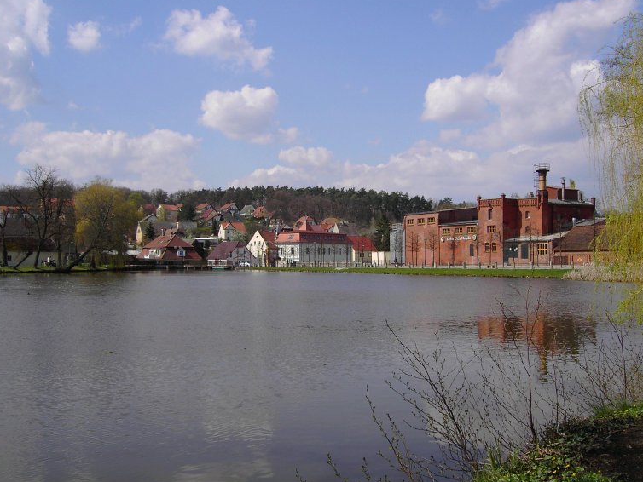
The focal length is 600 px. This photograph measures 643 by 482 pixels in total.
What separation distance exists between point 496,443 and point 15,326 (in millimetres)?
20904

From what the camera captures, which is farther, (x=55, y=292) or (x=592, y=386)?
(x=55, y=292)

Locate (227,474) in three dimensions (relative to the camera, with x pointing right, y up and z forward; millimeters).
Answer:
(-1353, -3361, 8699)

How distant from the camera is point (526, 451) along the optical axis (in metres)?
8.40

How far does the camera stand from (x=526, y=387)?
506 inches

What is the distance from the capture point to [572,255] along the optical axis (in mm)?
70433

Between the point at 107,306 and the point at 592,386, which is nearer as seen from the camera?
the point at 592,386

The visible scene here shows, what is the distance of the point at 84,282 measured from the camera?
57.7m

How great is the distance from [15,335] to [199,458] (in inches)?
587

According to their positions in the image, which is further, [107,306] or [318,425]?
[107,306]

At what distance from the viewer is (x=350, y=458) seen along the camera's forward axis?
30.5 feet

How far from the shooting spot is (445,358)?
1622 cm

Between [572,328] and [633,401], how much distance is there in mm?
12813

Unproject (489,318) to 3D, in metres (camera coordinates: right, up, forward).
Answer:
(7.35, -3.38, 26.52)

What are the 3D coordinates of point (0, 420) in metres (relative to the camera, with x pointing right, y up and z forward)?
(-5.96, -3.33, 11.22)

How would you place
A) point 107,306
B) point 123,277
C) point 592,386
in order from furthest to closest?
point 123,277
point 107,306
point 592,386

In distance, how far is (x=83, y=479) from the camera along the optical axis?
8.51 metres

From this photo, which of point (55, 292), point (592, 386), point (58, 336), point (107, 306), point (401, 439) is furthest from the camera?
point (55, 292)

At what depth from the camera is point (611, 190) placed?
11.0 m

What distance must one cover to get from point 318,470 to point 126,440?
11.4 feet

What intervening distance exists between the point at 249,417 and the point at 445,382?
476cm

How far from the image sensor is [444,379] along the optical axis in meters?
14.0

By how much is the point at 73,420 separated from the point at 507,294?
34892 millimetres
